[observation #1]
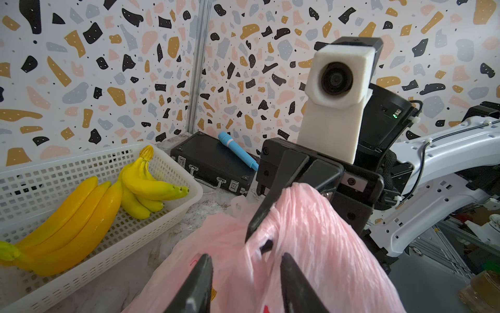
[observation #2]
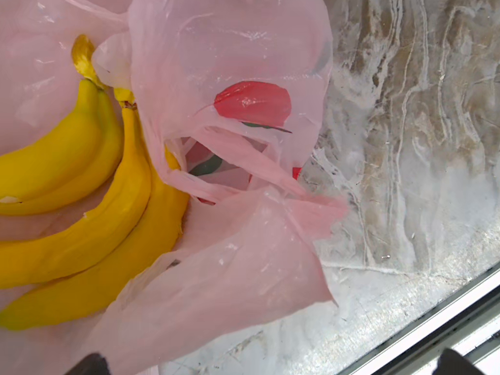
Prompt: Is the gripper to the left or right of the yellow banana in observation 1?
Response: right

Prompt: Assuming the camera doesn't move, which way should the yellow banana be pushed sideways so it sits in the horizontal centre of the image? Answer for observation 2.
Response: right

